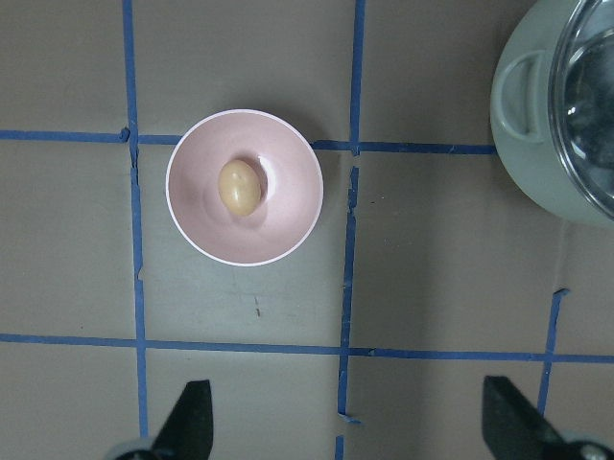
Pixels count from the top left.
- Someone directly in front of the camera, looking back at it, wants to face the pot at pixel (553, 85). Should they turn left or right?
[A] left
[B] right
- A
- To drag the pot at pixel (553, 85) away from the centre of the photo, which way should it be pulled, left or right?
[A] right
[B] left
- A
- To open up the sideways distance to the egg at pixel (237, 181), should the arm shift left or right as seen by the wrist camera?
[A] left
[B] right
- B
